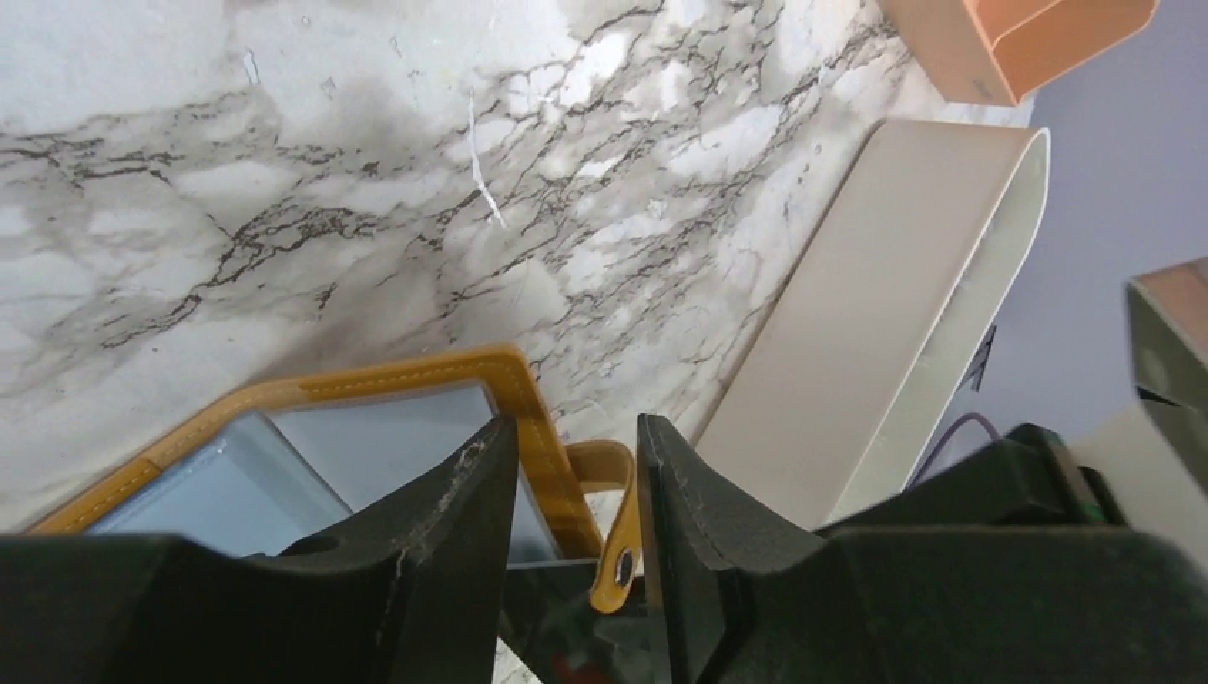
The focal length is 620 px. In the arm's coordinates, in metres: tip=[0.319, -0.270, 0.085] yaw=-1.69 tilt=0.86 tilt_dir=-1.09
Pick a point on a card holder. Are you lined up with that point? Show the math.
Card holder: at (312, 442)
Where the gripper would land if lowered straight down: (433, 343)
Offset right in the image ≈ -0.044 m
Offset up in the image ≈ -0.013 m
Image right, in the arm's axes = (cos(yaw), sin(yaw)) = (cos(-1.69), sin(-1.69)) = (-0.119, -0.993)
Image up, in the arm's axes = (-sin(yaw), cos(yaw)) = (0.993, -0.119)
Move = offset right × image right + offset up × image up = -0.044 × (-0.119, -0.993) + (-0.013) × (0.993, -0.119) = (-0.008, 0.045) m
Goal = tip + move = (0.319, -0.270) + (-0.008, 0.045) = (0.311, -0.225) m
Distance to move = √((-0.008)² + 0.045²) = 0.046 m
Lined up (within 0.02 m)? 0.046 ≥ 0.02, so no
